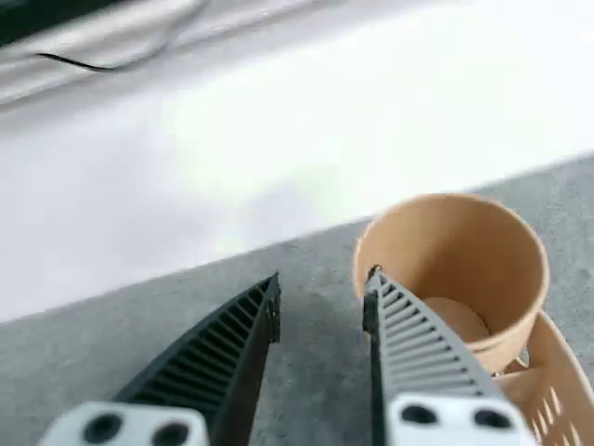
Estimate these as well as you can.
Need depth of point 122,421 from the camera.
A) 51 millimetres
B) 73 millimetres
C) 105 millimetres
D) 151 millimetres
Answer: B)
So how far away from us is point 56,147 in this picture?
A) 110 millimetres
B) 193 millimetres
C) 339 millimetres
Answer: C)
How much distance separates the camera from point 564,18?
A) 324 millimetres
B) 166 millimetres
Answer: A)
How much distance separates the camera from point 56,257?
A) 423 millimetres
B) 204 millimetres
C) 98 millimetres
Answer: A)
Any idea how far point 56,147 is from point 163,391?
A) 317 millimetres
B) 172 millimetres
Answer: A)
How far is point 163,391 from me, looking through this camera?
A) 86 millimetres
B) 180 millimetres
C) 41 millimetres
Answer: A)
